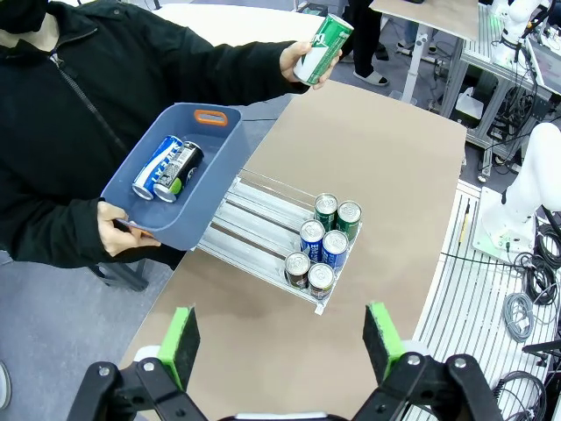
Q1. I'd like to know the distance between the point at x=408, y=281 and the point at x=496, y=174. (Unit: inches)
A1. 66.4in.

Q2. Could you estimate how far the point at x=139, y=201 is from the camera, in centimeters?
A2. 60.1cm.

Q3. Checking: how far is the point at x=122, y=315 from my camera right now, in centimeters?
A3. 160.2cm.

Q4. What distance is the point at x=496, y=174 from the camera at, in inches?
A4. 72.0in.

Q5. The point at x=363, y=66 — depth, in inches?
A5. 88.0in.

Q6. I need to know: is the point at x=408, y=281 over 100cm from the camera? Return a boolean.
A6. False

